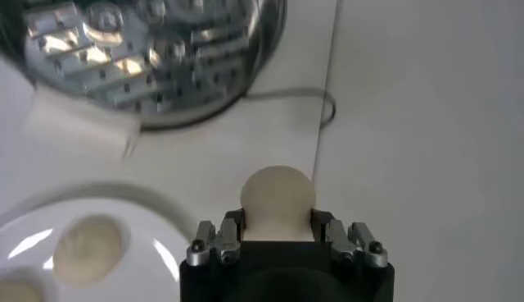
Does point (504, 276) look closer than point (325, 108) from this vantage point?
No

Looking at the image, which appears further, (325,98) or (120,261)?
(325,98)

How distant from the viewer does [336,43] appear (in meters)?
0.632

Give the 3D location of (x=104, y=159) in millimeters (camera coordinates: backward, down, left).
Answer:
(-425, 11, 256)

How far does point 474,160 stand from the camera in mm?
724

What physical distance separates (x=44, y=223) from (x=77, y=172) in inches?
3.17

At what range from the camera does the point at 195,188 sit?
46.4 cm

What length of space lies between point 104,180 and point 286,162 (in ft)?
1.040

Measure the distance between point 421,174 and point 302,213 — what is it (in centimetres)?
54.8

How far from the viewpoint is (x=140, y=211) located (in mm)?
427

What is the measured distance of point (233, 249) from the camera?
0.145 m

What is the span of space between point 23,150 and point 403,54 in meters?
0.822

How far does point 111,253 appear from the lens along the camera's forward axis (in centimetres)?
39.6

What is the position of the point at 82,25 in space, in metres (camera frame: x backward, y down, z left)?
(-0.316, -0.151, 0.217)

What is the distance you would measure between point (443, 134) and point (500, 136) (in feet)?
0.771

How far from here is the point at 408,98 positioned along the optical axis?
0.680 m

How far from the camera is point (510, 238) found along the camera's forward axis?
2.353 feet

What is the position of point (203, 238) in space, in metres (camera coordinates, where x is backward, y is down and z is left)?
(-0.159, 0.051, 0.037)

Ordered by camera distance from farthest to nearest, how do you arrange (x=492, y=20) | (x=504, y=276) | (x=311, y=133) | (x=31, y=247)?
(x=492, y=20) → (x=504, y=276) → (x=311, y=133) → (x=31, y=247)

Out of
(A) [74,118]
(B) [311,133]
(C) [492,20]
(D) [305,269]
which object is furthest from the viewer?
(C) [492,20]

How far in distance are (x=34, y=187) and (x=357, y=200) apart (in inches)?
22.18

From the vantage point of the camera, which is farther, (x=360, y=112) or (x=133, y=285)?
(x=360, y=112)

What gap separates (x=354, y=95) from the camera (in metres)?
0.618
